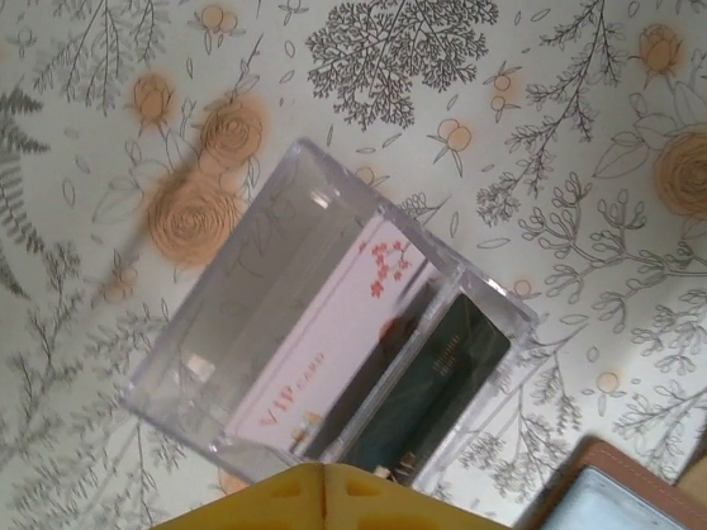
Give the along-axis distance from the fingertip plane to the pale pink credit card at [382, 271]. (Unit: centimetres)
8.5 cm.
Would the gripper have to move left or right to meet the pale pink credit card?
Right.
